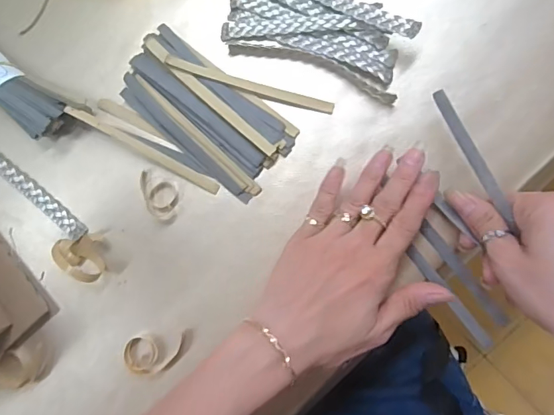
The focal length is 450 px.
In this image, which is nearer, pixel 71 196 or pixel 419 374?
pixel 71 196

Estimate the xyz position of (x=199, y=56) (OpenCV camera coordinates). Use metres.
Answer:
(-0.063, -0.121, 0.352)

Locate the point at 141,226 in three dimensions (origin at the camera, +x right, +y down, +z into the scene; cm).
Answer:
(-10.9, 1.5, 35.6)

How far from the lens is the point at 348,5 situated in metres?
0.343

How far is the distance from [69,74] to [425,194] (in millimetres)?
297

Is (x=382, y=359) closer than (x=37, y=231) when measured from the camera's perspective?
No

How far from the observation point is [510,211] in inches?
12.08

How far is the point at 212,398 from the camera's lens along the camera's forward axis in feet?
0.957

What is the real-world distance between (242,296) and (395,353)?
0.596 ft

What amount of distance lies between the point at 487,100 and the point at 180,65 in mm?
234

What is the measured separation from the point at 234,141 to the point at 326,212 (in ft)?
0.296

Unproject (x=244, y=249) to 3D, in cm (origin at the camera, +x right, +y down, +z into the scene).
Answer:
(-2.6, 3.1, 35.1)

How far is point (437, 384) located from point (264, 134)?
27.8cm

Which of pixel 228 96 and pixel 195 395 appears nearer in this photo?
pixel 195 395

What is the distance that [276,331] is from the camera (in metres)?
0.299

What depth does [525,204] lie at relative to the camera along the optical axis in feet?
0.961

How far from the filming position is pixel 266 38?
35.6cm

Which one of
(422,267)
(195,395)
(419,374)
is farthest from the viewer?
(419,374)

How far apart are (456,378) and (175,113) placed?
0.354 meters

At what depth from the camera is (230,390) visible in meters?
0.292

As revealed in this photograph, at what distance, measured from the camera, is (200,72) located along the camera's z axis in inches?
13.76

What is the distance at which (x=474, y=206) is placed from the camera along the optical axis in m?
0.320

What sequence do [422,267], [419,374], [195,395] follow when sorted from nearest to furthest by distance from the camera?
[195,395] < [422,267] < [419,374]
